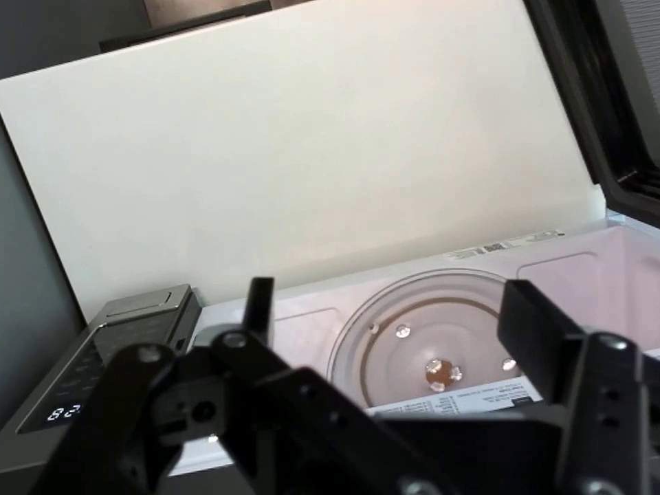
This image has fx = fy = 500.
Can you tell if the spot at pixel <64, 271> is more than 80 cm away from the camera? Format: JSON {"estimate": false}
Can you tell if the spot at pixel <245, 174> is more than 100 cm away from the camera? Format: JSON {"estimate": false}
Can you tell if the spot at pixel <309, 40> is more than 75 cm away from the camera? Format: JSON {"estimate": false}
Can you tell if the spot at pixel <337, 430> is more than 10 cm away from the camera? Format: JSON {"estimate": false}
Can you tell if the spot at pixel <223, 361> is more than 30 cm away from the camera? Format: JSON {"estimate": false}
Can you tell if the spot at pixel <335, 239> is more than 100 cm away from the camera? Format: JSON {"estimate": false}
